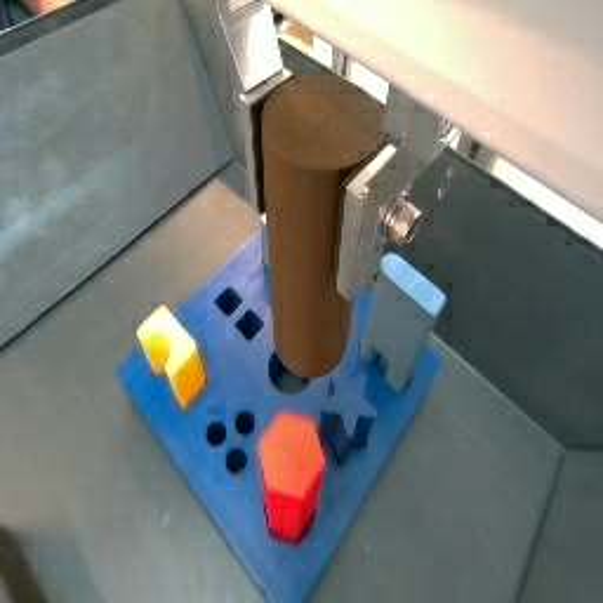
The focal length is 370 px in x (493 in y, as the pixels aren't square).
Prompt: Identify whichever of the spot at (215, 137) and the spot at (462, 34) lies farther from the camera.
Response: The spot at (215, 137)

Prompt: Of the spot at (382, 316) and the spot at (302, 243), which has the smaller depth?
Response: The spot at (302, 243)

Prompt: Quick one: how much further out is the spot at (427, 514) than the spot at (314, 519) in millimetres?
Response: About 51 mm

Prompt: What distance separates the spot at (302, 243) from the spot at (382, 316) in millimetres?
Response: About 200 mm

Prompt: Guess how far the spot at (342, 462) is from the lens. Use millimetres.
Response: About 320 mm

